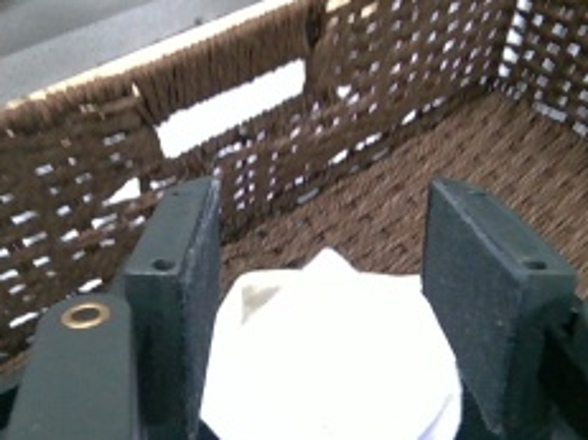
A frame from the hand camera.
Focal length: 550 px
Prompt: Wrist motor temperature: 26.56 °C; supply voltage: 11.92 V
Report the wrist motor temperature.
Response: The wrist motor temperature is 26.56 °C.

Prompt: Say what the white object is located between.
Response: The white object is between the two dark gripper fingers.

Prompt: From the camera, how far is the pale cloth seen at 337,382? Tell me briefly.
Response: It's 190mm away.

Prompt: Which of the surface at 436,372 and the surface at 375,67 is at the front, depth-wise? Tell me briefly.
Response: The surface at 436,372 sits closer.

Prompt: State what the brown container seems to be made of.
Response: It seems to be made of woven brown strands, like wicker.

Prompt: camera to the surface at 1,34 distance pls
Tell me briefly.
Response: 1504mm from the camera.

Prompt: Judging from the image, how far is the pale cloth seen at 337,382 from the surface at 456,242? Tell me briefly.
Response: 111mm

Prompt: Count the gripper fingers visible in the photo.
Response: There are two gripper fingers visible.

